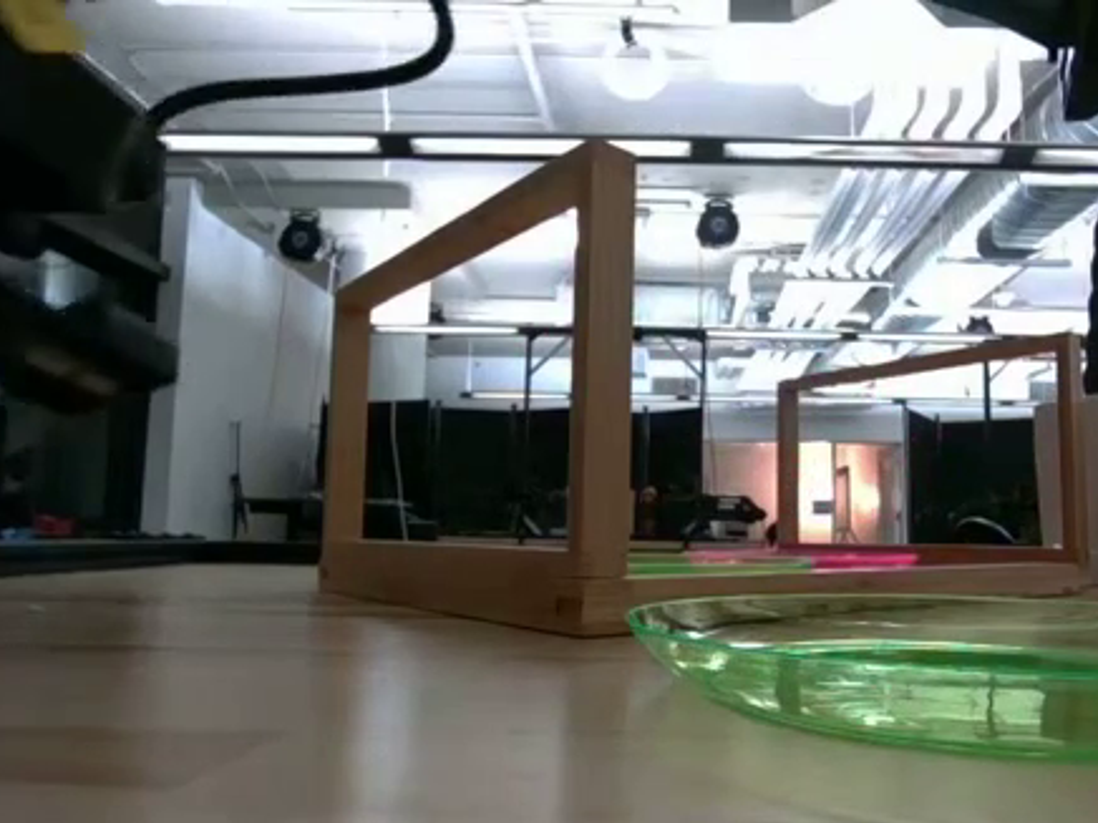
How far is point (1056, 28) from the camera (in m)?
0.402
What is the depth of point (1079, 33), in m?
0.420
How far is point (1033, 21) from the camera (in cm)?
40.6
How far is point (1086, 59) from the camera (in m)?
0.409
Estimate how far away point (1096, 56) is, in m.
0.409
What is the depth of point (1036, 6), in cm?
40.0
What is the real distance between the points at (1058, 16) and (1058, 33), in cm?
2.2
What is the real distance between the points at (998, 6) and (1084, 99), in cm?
6.6
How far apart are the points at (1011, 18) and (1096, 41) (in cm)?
5.1
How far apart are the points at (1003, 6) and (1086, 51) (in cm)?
5.8
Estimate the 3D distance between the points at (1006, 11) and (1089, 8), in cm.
4.5
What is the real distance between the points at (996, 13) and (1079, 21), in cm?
4.3
